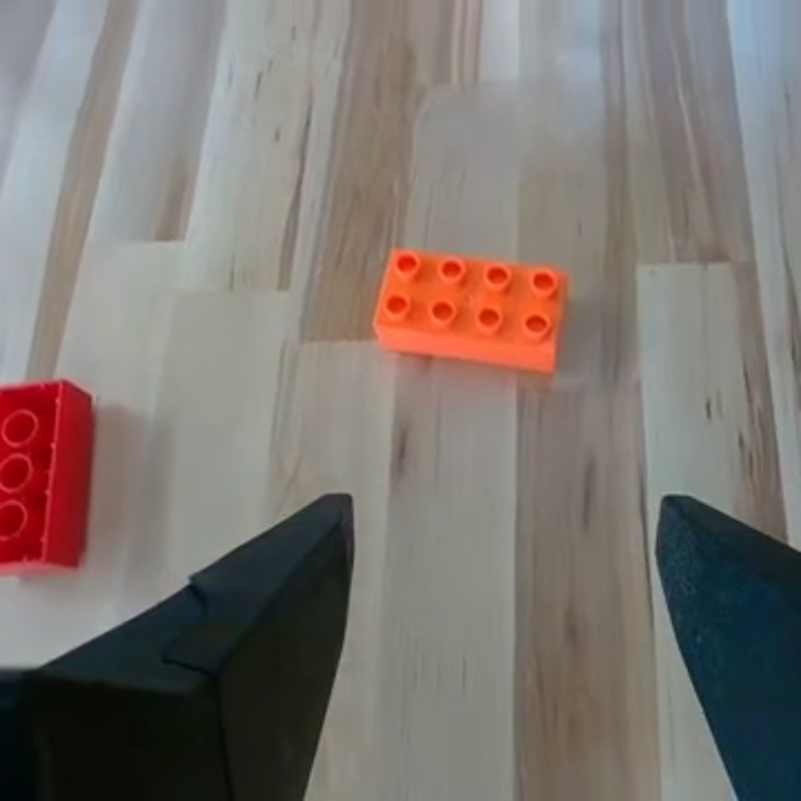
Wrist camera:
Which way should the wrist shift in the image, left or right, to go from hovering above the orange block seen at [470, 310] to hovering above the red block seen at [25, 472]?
left

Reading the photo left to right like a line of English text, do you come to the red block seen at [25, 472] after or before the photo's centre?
before

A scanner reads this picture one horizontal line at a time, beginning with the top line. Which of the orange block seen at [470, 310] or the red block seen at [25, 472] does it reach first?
the orange block

